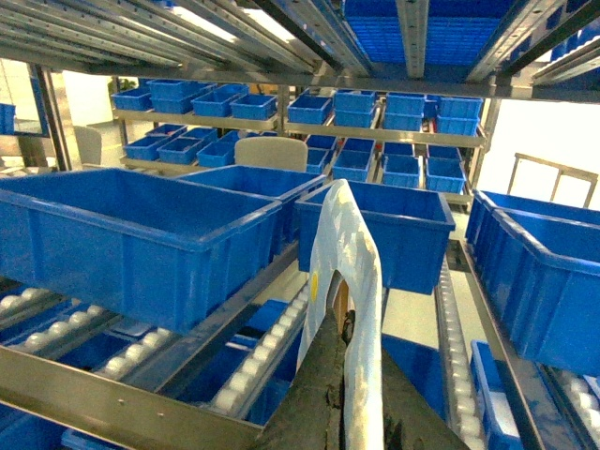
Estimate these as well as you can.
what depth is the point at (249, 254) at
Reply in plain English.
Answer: In camera coordinates, the point at (249, 254) has a depth of 740 millimeters.
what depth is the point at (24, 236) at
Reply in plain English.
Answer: In camera coordinates, the point at (24, 236) has a depth of 634 millimeters.
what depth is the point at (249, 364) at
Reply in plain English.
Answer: In camera coordinates, the point at (249, 364) has a depth of 564 millimeters.
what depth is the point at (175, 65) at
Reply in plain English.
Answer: In camera coordinates, the point at (175, 65) has a depth of 1147 millimeters.
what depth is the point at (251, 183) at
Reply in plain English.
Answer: In camera coordinates, the point at (251, 183) has a depth of 1298 millimeters.
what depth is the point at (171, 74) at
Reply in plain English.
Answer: In camera coordinates, the point at (171, 74) has a depth of 1231 millimeters.
